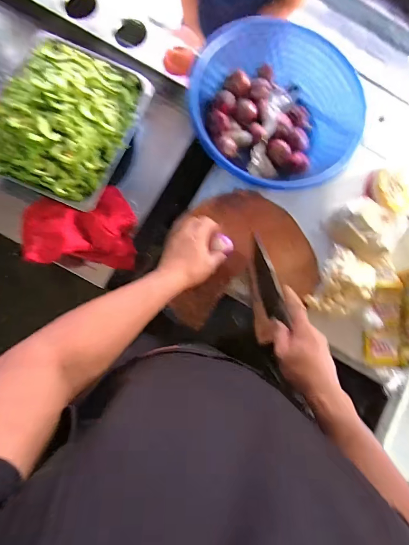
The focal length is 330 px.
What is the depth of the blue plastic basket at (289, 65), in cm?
68.3
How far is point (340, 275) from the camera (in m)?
0.642
